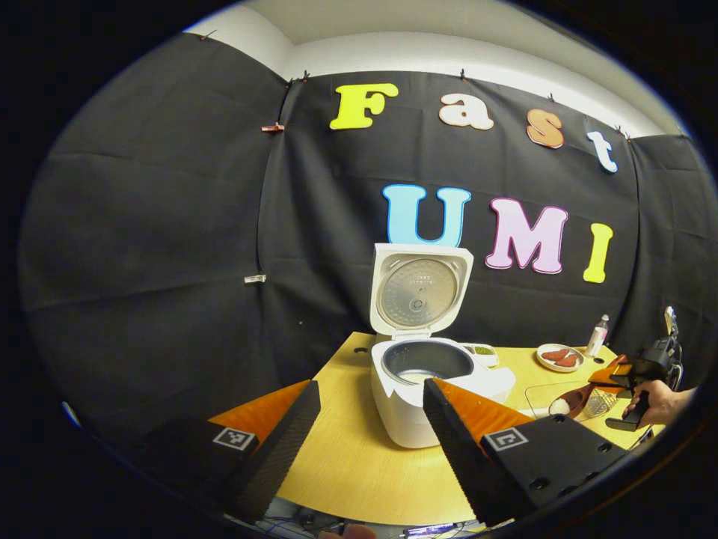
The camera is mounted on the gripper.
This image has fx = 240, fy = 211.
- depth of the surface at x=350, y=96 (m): 0.81
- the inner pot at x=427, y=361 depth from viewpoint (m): 0.55
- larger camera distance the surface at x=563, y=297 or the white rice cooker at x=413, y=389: surface at x=563, y=297
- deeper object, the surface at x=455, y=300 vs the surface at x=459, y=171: surface at x=459, y=171
